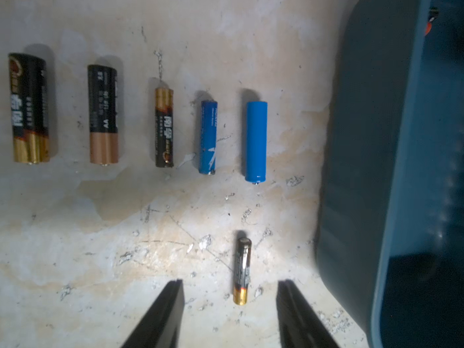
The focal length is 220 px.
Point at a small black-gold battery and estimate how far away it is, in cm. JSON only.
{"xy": [243, 267], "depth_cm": 15.3}
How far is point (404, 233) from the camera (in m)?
0.197
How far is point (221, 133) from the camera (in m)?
0.147
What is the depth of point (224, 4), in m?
0.138
